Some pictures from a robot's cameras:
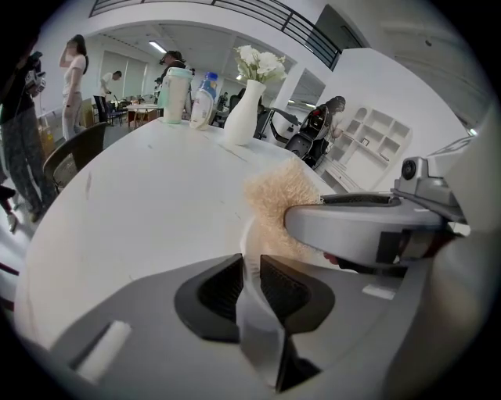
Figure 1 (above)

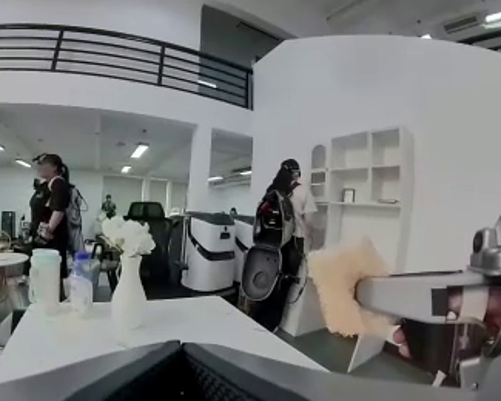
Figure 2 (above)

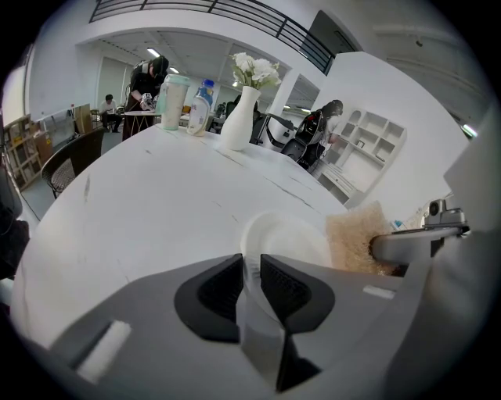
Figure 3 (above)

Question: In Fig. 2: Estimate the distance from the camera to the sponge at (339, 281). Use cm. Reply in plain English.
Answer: The camera depth at the sponge at (339, 281) is 20.5cm.

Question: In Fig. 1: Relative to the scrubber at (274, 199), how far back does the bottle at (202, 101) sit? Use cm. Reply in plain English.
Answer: Seen from the camera, the bottle at (202, 101) lies further off than the scrubber at (274, 199) by about 20.9cm.

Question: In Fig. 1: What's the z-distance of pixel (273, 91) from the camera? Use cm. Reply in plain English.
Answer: Pixel (273, 91) has a depth from the camera of 388.9cm.

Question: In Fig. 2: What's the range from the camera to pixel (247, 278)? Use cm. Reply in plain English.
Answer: In camera coordinates, pixel (247, 278) has a depth of 192.3cm.

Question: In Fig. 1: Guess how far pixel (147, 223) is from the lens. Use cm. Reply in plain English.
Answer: Seen from the camera, pixel (147, 223) lies at a depth of 9.8cm.

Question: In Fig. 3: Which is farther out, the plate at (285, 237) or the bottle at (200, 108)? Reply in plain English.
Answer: Of the plate at (285, 237) and the bottle at (200, 108), the one sitting further away is the bottle.

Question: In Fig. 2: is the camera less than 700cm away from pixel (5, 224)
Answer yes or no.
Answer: yes

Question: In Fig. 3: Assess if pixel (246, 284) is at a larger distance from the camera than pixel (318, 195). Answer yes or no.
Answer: no

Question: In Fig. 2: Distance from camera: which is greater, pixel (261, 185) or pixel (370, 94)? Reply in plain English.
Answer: Measured from the camera, the farther of pixel (261, 185) and pixel (370, 94) is pixel (261, 185).

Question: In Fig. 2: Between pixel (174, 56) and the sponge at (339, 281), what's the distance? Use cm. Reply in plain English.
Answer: Going straight from pixel (174, 56) to the sponge at (339, 281) covers 398.9cm.

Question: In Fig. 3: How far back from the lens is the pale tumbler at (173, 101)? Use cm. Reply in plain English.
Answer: The distance between the lens and the pale tumbler at (173, 101) is 28.3cm.

